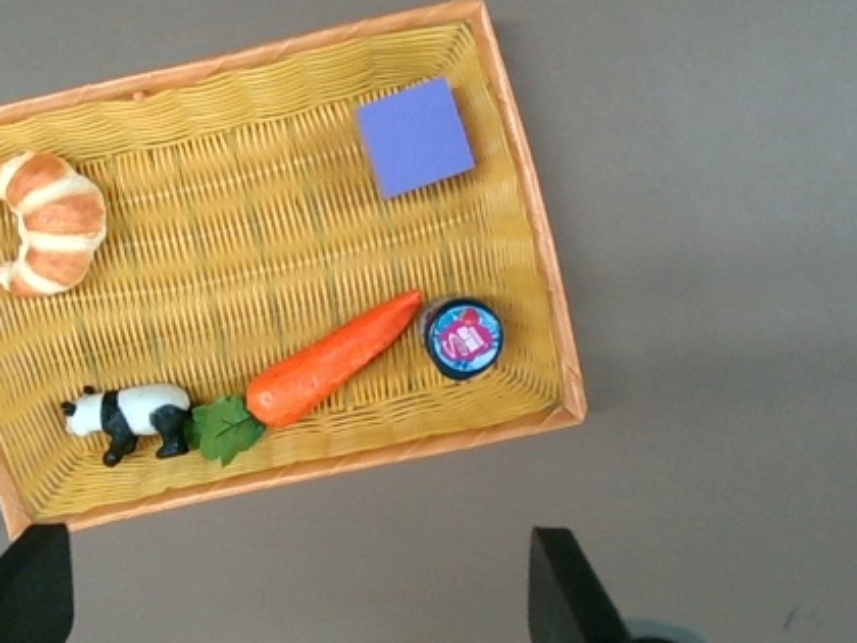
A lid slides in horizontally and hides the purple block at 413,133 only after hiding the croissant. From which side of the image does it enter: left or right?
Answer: left
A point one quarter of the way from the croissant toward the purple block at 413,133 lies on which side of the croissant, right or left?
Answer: right
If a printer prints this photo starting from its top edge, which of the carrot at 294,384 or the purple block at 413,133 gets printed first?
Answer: the purple block
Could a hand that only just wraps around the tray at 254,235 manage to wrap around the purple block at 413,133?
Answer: yes
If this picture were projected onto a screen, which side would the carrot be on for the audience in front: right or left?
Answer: left
